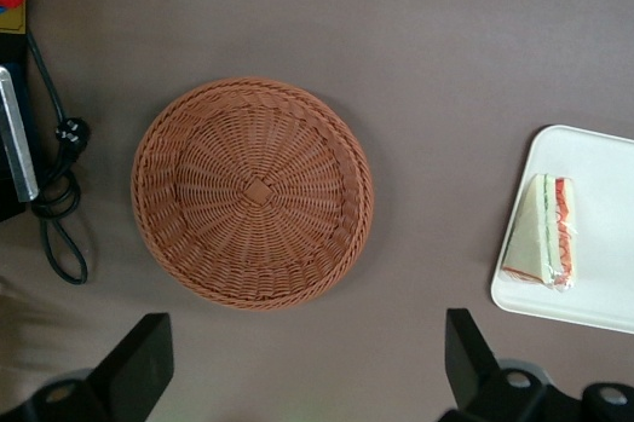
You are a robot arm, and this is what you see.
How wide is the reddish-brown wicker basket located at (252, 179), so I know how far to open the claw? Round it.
Roughly 29 centimetres.

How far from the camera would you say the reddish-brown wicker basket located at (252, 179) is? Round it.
Roughly 60 centimetres.

